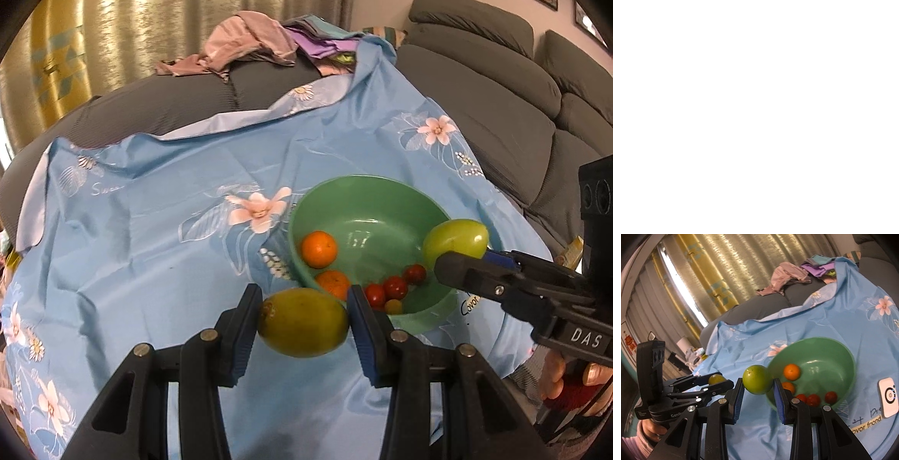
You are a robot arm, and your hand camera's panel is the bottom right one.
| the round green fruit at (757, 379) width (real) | 2.9 centimeters |
